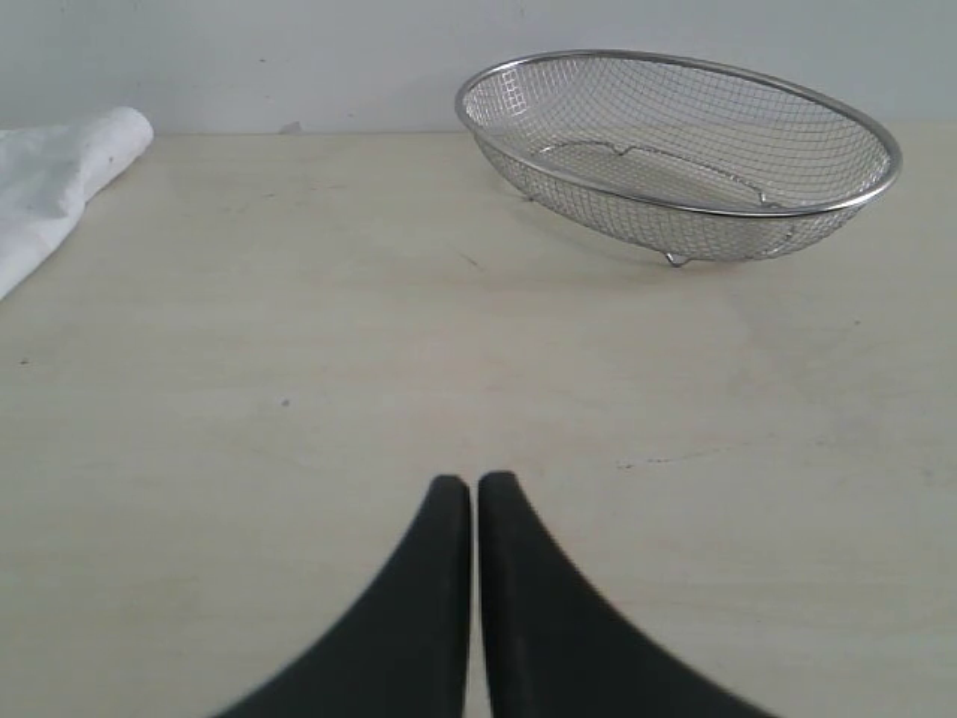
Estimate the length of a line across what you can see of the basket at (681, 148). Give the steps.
Real size ≈ 27.6 cm
Edge pixels: (461, 120), (877, 198)
Size in the image = √((877 - 461)² + (198 - 120)²) = 423 px
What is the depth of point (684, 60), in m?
0.609
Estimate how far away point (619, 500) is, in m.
0.330
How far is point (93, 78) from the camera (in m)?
0.657
